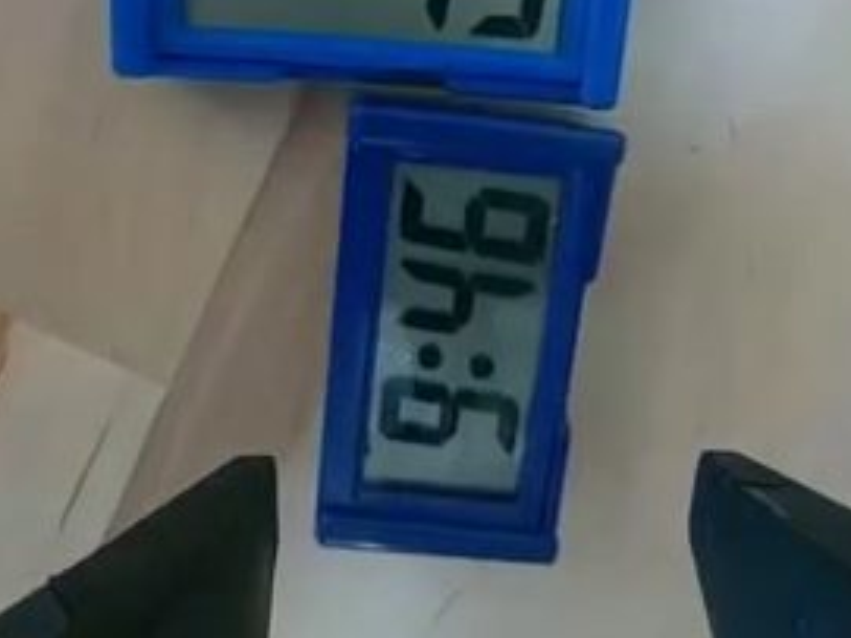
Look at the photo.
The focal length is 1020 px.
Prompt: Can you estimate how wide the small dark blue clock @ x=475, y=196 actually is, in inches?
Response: Best guess: 1.3 inches.

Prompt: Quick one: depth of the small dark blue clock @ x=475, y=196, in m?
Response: The small dark blue clock @ x=475, y=196 sits about 0.129 metres away.

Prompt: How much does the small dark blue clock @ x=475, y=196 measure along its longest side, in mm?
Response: Around 60 millimetres, longest side.

